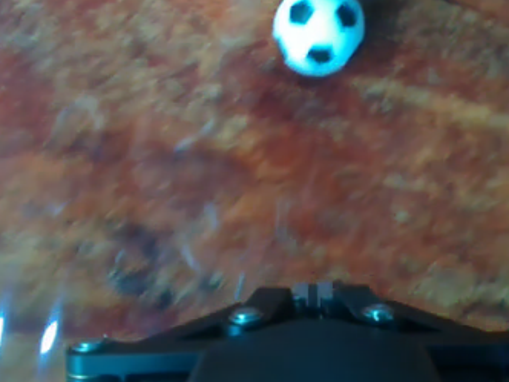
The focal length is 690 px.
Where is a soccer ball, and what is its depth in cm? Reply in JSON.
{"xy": [318, 23], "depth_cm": 25.9}
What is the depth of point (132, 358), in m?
0.11
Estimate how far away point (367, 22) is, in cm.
29.4
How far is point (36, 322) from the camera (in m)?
0.30
